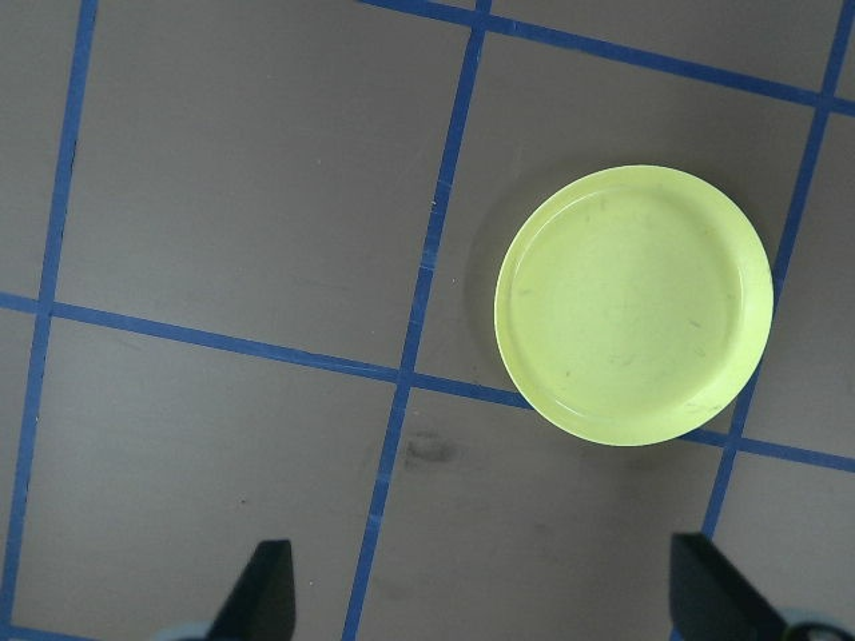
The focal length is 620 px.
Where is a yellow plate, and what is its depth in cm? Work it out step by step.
Pixel: (633, 293)
Edges: (633, 166), (633, 444)
Apparent size = 444 - 166 = 278 px
True size ≈ 18.5 cm
Distance from the camera = focal length * true size / apparent size = 620 * 18.5 / 278 = 41.3 cm
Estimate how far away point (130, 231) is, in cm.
40.5
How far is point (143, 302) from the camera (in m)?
0.412
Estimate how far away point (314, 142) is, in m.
0.401
